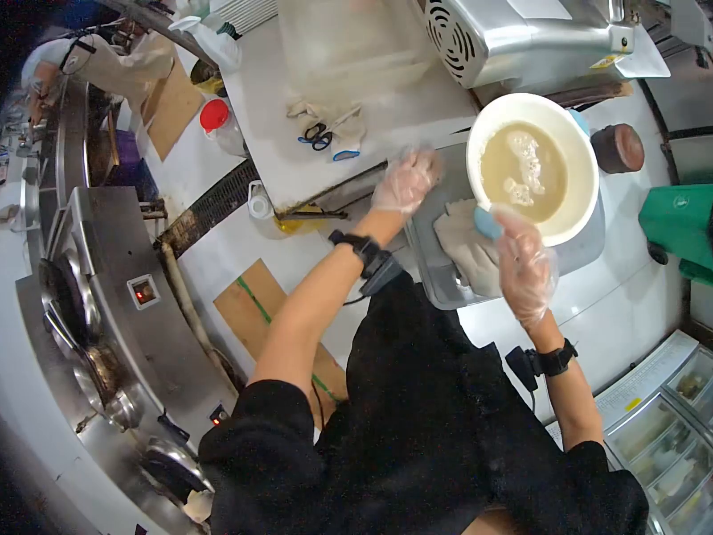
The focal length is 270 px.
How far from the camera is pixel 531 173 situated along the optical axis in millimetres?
389

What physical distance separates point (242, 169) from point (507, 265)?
1417mm

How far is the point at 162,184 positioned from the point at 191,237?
48.5cm

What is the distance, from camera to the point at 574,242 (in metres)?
0.421

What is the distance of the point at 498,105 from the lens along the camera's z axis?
0.331 metres

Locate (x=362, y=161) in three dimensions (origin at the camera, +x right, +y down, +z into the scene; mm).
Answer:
(11, -245, 599)

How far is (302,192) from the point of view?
2.049 feet

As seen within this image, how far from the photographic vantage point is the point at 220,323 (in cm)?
145.0

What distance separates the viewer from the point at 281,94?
0.549 m

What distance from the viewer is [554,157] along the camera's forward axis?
37.3cm

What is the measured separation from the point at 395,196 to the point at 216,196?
1325mm

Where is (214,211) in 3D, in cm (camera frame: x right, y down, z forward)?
(-80.2, -31.3, 136.9)

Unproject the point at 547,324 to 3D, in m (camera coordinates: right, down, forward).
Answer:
(0.246, 0.073, 0.288)

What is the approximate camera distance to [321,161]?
59.2 cm

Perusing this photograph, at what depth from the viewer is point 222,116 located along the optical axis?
2.512ft
